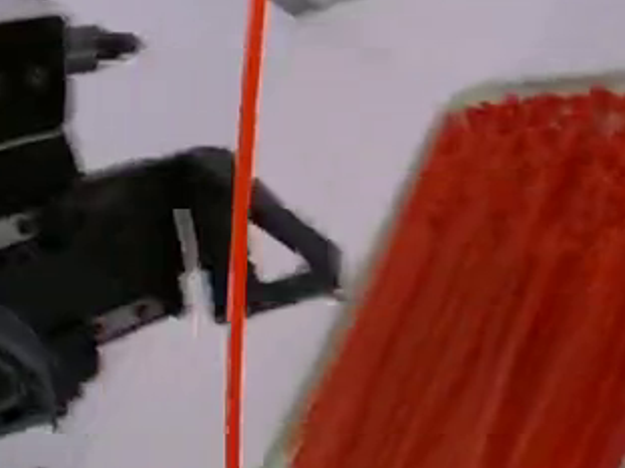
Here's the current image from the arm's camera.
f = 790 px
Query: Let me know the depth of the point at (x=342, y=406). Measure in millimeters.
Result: approximately 518 mm
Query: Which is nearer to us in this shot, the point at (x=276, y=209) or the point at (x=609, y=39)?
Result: the point at (x=276, y=209)
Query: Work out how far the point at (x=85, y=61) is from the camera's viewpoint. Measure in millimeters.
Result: approximately 264 mm
